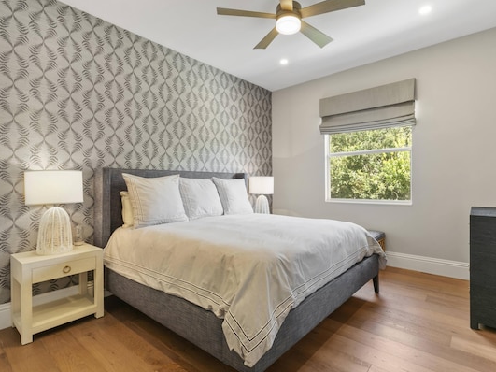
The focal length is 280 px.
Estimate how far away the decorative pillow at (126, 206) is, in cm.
266.6
